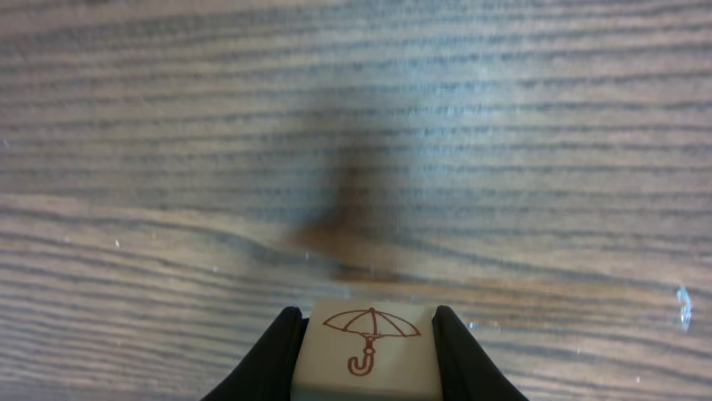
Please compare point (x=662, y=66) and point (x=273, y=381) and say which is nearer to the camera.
point (x=273, y=381)

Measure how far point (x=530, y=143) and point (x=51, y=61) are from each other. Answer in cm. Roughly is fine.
around 17 cm

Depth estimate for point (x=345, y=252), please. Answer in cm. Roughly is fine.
around 13 cm

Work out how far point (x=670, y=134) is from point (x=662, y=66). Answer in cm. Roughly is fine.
around 2 cm

